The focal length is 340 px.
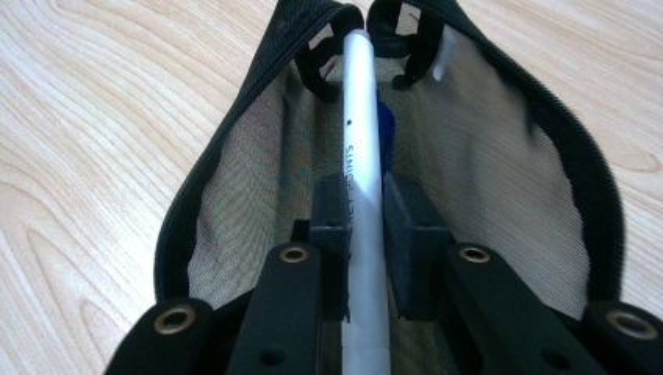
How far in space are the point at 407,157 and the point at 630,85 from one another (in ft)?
0.401

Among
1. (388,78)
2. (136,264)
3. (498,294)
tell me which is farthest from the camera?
(388,78)

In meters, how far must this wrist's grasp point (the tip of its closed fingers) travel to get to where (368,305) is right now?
0.036

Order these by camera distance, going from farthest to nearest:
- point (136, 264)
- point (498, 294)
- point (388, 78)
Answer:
point (388, 78) > point (136, 264) > point (498, 294)

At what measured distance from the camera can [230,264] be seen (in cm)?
15.1

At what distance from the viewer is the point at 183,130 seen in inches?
7.17

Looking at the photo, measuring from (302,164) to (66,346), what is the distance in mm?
132

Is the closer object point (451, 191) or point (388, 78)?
point (451, 191)

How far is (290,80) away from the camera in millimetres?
185

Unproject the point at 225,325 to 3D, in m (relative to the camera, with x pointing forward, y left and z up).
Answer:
(0.065, 0.020, -0.027)

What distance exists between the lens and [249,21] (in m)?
0.207

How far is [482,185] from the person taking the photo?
16.0 centimetres

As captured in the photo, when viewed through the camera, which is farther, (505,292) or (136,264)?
(136,264)

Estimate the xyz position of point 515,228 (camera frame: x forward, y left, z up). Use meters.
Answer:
(0.151, -0.082, -0.019)

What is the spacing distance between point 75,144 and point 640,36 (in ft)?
1.024

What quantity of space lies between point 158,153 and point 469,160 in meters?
0.159

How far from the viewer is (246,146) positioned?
176 mm

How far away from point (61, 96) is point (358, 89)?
182 mm

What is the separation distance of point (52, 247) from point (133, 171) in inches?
2.03

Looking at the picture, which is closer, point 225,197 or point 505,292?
point 505,292

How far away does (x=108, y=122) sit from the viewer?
0.188 meters

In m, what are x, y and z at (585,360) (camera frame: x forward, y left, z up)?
(0.046, -0.035, -0.024)

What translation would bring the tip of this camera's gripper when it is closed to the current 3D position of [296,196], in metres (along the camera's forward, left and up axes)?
(0.052, 0.026, 0.002)

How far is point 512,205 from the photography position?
6.11 inches

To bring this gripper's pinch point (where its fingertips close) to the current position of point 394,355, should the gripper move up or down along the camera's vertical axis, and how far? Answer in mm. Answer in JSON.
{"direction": "down", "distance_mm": 61}

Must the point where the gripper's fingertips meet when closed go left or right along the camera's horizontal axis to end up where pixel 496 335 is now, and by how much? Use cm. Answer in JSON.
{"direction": "right", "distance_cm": 1.6}

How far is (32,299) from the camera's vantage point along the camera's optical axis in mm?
156
